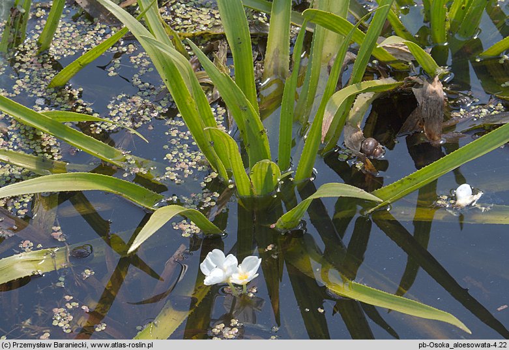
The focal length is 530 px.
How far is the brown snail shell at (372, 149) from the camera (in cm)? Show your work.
Edges: (359, 150), (385, 150)
True size ≈ 12.4 cm
Size in pixels = 385 - 359 = 26 px
Depth = focal length · true size / size in pixels = 530 · 12.4 / 26 = 252.8 cm
